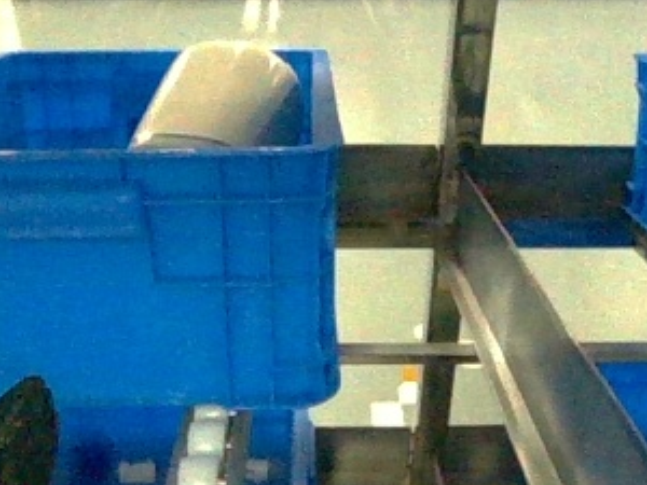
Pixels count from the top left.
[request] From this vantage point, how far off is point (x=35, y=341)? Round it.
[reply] 51 cm
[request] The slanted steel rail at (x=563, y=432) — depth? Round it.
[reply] 52 cm
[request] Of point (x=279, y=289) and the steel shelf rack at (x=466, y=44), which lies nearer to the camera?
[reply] point (x=279, y=289)
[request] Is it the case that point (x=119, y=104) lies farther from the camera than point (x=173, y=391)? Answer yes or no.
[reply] yes
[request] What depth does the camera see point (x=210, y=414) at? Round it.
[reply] 55 cm
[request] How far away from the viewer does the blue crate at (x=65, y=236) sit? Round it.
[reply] 48 cm
